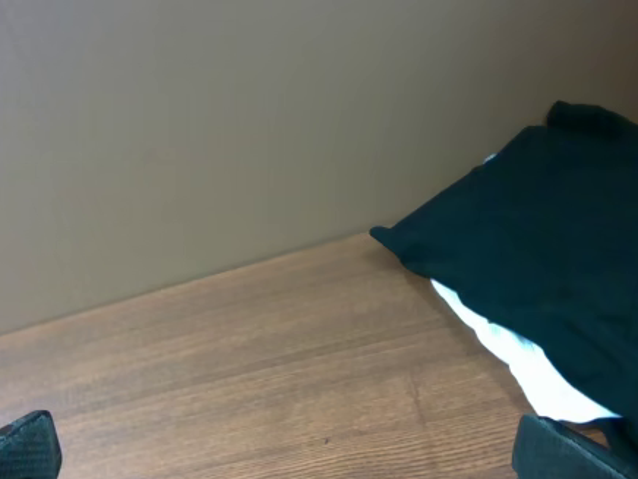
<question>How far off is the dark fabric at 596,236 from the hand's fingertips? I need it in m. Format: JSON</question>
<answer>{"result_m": 0.386}</answer>
